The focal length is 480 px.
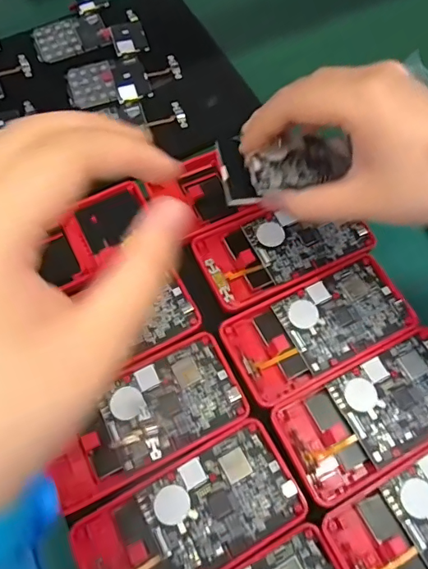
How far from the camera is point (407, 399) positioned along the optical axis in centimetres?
28.8

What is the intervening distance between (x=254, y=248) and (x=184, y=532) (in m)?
0.182

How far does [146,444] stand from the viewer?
28.4 centimetres

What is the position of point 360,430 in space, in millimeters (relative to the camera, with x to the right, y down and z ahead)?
(86, 86, 279)

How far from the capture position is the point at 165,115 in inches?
18.90

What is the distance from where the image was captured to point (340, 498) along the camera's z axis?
0.263m

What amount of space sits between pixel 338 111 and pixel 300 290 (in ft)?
0.426

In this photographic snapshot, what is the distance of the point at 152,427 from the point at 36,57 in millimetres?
443

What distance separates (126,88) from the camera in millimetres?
492

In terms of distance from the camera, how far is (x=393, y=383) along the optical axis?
0.293 m

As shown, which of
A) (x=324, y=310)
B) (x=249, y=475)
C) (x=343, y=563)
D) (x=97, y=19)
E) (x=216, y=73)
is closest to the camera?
(x=343, y=563)

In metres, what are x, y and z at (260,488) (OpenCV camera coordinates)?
(0.027, 0.116, 0.274)

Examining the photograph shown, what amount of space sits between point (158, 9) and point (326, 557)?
22.07 inches

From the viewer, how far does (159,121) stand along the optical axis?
0.475 m

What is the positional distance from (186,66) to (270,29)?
51.8cm

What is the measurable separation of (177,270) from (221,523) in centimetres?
15.6

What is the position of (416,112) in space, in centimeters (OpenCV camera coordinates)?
(9.2, -7.9, 21.1)

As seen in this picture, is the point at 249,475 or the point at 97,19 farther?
the point at 97,19

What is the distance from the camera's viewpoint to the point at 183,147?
1.510 ft

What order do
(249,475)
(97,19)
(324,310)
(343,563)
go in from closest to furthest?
(343,563) → (249,475) → (324,310) → (97,19)

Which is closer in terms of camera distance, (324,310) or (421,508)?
(421,508)

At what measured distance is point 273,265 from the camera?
0.331 metres
